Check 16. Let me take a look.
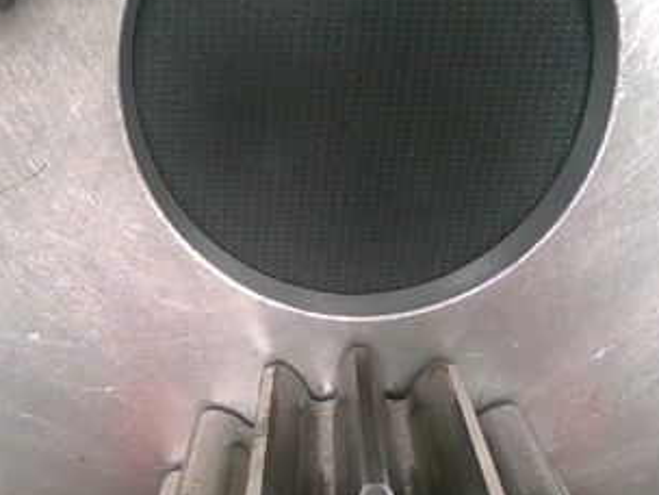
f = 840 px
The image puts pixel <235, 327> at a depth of 9.4 centimetres.
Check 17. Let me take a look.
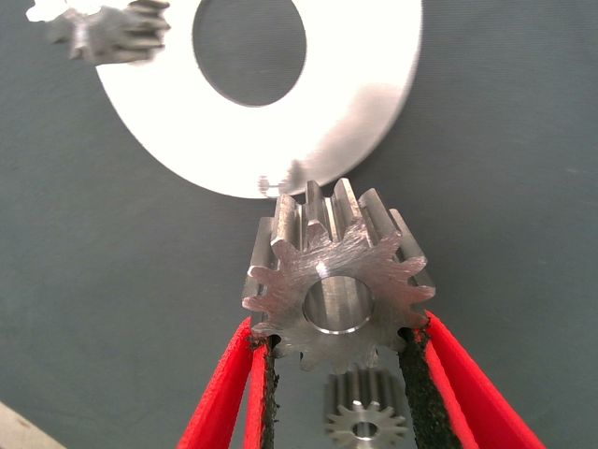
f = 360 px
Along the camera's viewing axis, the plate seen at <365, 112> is 15.2 centimetres out.
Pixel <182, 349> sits 23.3 centimetres from the camera.
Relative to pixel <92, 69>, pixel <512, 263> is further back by 3.0 centimetres.
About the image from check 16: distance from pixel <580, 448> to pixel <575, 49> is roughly 4.6 centimetres
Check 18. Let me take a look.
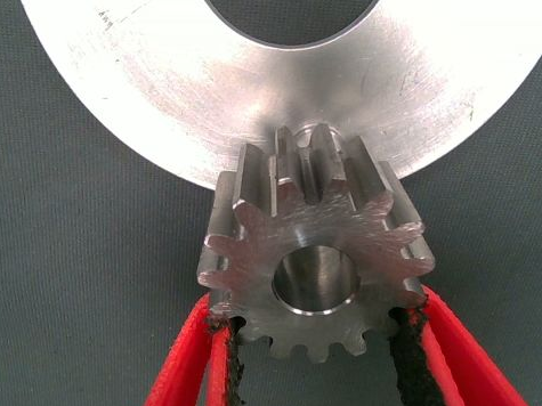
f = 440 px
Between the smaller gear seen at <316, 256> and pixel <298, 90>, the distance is 4.7 centimetres.
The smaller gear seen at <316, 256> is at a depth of 8.7 centimetres.
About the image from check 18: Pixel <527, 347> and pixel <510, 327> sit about 1.2 centimetres from each other.
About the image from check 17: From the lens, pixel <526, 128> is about 15.8 centimetres away.
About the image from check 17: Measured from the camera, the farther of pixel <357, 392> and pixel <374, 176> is pixel <357, 392>.
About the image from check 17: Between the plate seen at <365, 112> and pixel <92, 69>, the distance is 12.3 centimetres.
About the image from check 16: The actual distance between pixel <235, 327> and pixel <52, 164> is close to 2.6 centimetres.
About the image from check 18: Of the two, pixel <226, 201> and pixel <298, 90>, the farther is pixel <298, 90>.
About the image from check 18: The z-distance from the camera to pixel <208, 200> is 13.5 centimetres.
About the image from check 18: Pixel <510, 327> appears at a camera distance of 15.6 centimetres.
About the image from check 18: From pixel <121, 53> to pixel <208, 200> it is 4.9 centimetres.
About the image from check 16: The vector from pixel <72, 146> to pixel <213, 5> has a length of 2.0 centimetres.
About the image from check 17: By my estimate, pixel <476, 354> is 21.8 centimetres from the camera.
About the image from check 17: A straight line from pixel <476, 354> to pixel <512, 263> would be 6.7 centimetres long.
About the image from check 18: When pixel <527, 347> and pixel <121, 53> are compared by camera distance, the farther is pixel <527, 347>.
